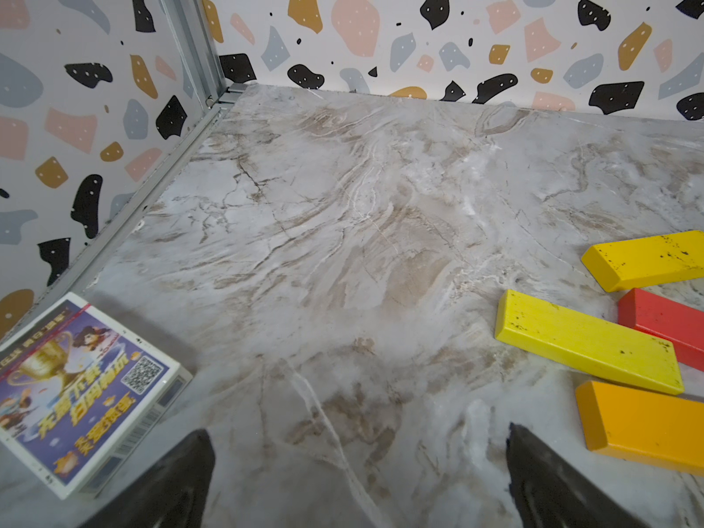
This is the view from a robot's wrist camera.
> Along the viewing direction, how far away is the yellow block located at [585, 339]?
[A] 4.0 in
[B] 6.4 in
B
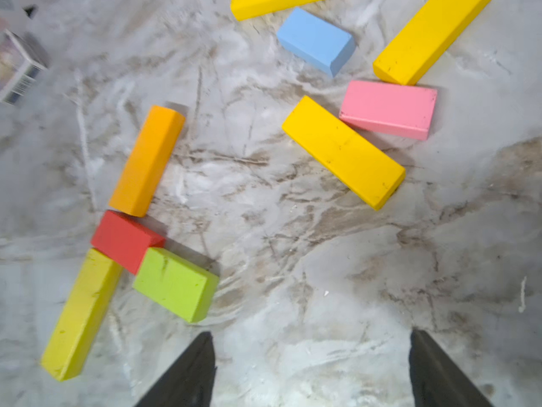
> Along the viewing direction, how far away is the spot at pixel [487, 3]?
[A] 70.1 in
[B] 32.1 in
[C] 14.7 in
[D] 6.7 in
D
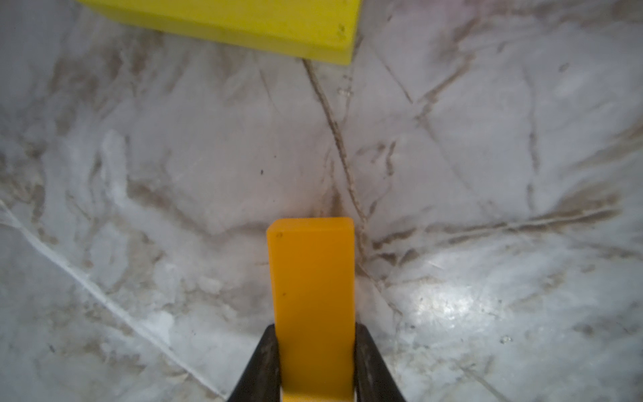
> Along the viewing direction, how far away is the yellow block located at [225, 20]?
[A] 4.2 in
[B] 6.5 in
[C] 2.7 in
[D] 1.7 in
C
